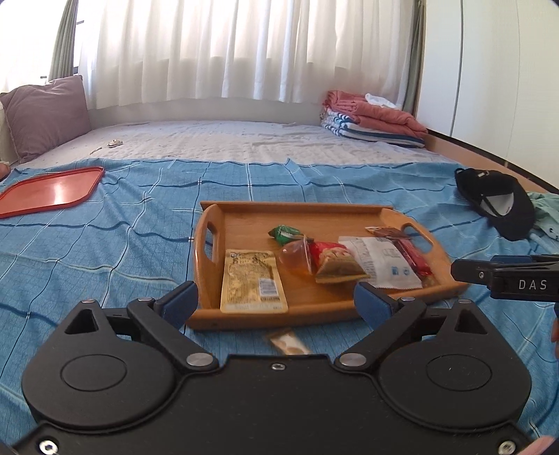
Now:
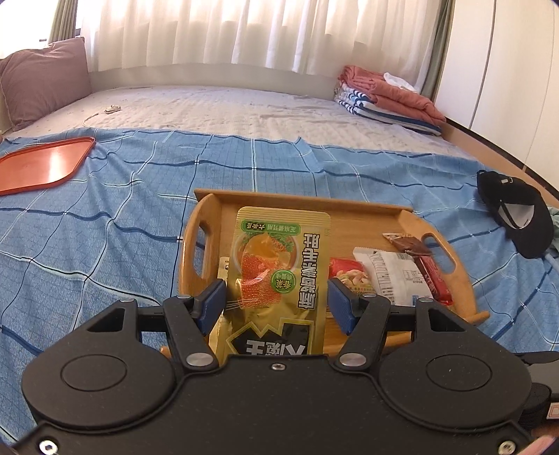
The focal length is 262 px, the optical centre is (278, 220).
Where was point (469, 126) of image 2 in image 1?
[449, 134]
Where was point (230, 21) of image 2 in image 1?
[217, 56]
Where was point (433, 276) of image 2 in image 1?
[411, 253]
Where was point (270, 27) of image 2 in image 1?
[256, 60]
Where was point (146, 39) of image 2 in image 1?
[140, 76]
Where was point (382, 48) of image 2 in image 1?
[362, 70]
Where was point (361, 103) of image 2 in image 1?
[345, 125]
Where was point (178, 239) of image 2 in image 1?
[190, 239]
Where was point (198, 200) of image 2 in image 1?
[204, 209]
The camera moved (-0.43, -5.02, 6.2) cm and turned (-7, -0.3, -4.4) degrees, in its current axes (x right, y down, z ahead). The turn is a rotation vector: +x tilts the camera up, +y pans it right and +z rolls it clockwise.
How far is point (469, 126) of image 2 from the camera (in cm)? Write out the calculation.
Match in image 1: (449, 134)
Lens distortion: too large to triangulate
Depth by eye ≈ 104.5 cm
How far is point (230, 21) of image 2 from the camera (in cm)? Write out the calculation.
Match in image 1: (217, 56)
Lens distortion: too large to triangulate
Depth by eye ≈ 110.6 cm
